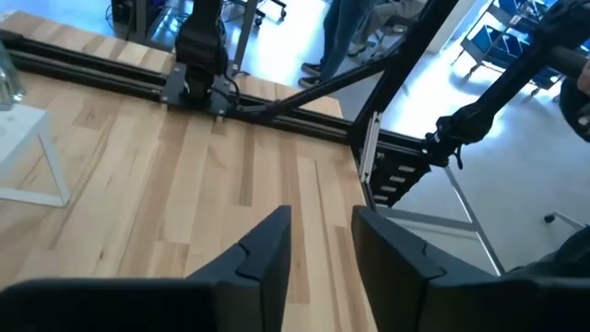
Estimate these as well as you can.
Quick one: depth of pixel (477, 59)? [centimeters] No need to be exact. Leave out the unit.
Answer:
405
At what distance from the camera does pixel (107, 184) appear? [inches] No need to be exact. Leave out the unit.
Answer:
18
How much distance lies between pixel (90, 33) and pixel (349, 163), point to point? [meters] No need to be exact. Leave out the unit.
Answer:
0.66
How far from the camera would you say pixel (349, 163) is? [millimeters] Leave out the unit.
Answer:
687
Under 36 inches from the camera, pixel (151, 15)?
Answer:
No.
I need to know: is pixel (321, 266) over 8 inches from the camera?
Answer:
Yes.
